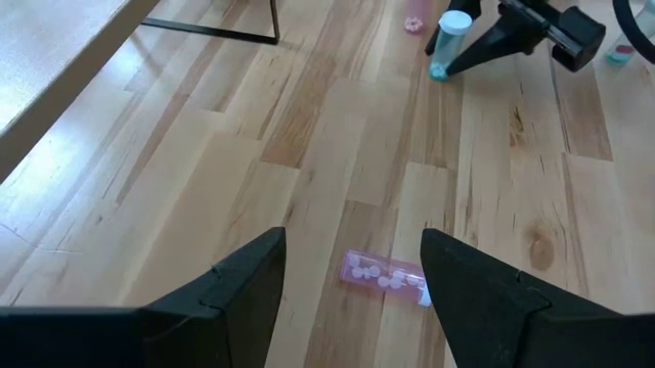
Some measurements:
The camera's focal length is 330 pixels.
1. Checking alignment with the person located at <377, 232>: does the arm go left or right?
This image doesn't seem to have a person in it.
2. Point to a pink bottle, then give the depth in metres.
<384, 275>, 0.24 m
